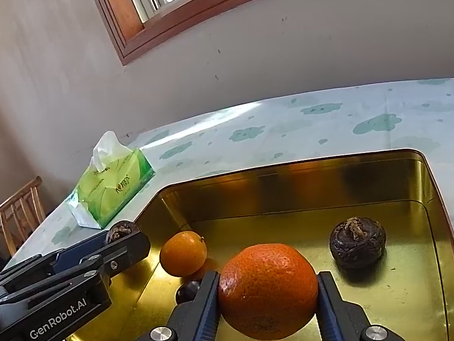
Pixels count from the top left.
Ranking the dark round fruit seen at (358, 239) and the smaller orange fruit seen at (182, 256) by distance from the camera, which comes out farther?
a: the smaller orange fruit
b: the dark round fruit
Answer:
a
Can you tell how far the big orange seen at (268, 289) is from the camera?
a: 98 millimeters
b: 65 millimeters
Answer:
a
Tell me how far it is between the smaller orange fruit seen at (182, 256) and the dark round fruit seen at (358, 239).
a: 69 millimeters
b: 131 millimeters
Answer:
b
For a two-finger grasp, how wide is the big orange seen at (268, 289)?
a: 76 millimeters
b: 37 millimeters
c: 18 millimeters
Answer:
b
